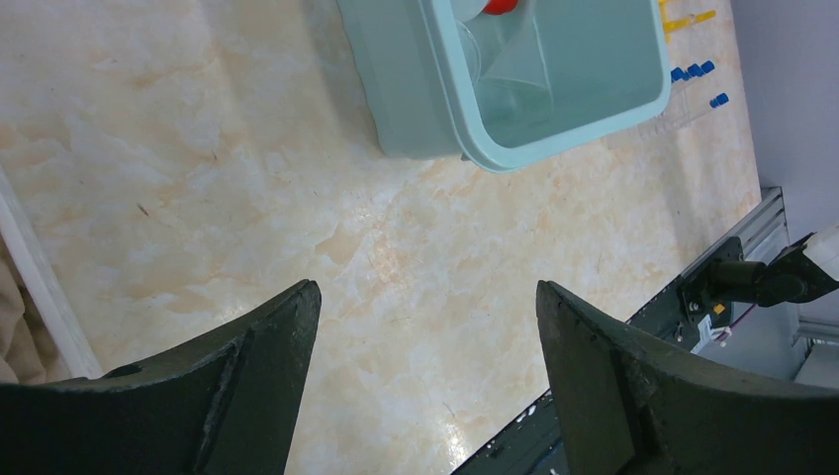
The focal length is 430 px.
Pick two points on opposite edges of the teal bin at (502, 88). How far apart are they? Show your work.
Real size ≈ 23.5 cm
Edges: (364, 86), (669, 86)
Size in pixels = 669 - 364 = 305 px
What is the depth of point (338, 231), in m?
0.339
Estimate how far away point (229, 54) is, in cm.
29.4
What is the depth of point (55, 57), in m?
0.244
